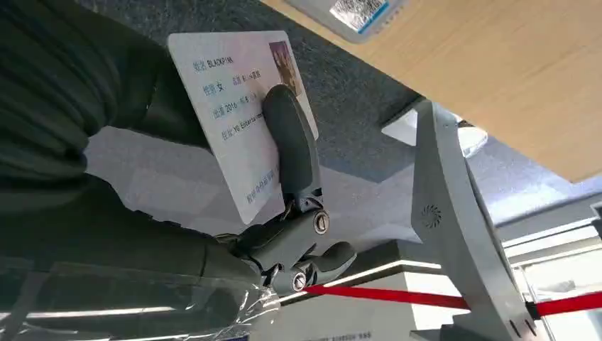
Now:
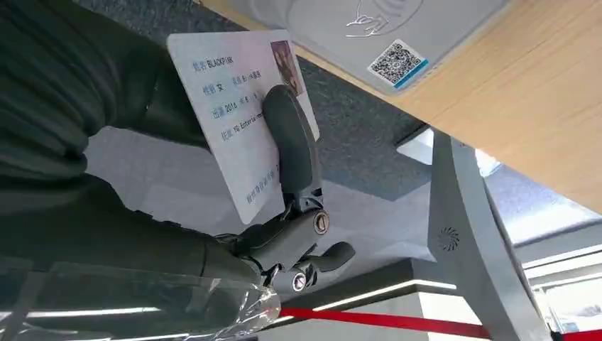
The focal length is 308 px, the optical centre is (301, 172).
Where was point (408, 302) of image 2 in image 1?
[395, 283]
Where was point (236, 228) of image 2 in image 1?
[223, 212]
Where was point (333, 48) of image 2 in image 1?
out of view
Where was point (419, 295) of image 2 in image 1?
[405, 275]
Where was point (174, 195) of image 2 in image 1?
[160, 179]
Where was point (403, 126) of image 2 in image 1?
[388, 107]
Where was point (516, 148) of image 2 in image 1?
[484, 108]
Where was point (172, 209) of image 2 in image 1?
[158, 194]
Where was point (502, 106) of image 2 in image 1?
[469, 62]
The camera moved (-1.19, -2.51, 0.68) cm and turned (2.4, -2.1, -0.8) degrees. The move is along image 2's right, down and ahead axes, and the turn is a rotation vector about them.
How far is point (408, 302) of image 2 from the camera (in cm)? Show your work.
Match in image 1: (395, 283)
Lens distortion: small
With the camera's turn undone = (395, 283) rotated by (-2.4, 2.1, 0.8) degrees = (407, 301)
Parallax in x = 407 − 408 = -1 px, too small to triangulate
Depth ≈ 291.1 cm
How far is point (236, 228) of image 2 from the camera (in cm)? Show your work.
Match in image 1: (223, 212)
Lens distortion: small
With the camera's turn undone = (223, 212) rotated by (-2.4, 2.1, 0.8) degrees = (234, 224)
Parallax in y = 224 − 228 = -4 px, too small to triangulate
Depth ≈ 215.8 cm
